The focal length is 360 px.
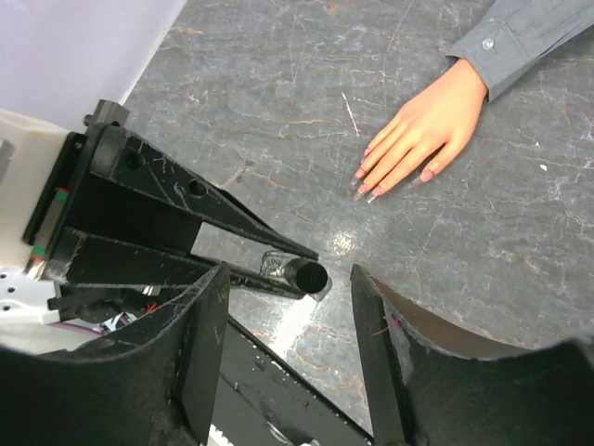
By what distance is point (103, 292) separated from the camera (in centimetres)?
41.0

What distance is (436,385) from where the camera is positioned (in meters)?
0.061

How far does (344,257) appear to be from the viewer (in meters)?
0.445

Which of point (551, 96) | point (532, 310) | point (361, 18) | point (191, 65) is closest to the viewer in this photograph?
point (532, 310)

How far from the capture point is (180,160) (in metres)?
0.558

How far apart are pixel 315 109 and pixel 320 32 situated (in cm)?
12.0

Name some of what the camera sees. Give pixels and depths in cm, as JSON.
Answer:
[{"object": "desk", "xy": [278, 74], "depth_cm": 52.6}, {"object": "nails", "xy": [374, 190], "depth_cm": 42.8}]

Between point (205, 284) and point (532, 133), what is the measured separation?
42.3 centimetres

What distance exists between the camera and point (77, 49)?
0.583 metres

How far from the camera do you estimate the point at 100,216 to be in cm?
15.5

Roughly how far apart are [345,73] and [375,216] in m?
0.203

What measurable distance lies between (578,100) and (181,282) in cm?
45.3

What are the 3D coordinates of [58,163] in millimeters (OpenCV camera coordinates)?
(-94, -24, 144)

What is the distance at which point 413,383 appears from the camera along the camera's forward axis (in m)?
0.073

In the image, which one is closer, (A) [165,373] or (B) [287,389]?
(A) [165,373]

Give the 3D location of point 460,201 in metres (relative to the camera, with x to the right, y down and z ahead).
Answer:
(0.189, -0.026, 0.412)

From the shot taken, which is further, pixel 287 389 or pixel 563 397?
pixel 287 389

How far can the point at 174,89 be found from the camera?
1.935 ft
